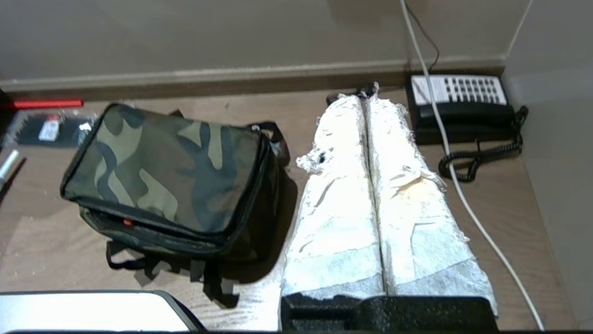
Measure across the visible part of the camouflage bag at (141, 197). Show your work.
Actual span ≈ 35.9 cm
Edges: (60, 188), (275, 214)
Apparent span = sqrt((275 - 60)^2 + (214 - 188)^2) = 217 px
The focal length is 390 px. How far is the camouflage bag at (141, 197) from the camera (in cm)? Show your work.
Distance = focal length * actual span / apparent span = 390 * 35.9 / 217 = 64.5 cm
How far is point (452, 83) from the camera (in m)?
0.872
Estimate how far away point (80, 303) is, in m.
0.459
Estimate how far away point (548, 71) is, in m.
0.703
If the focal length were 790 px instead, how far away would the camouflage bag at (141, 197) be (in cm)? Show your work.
Distance = focal length * actual span / apparent span = 790 * 35.9 / 217 = 130.7 cm
